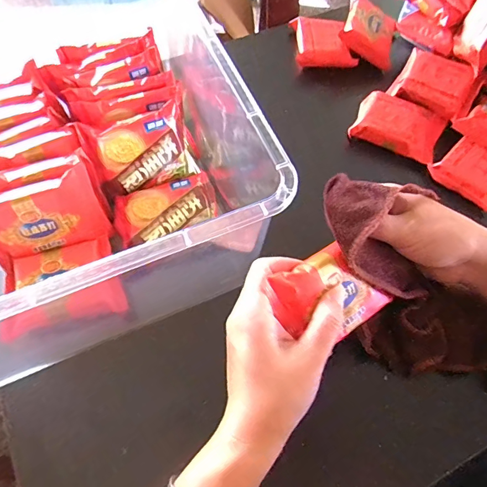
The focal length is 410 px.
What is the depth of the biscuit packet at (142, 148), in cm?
37.7
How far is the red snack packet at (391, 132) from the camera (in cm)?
44.2
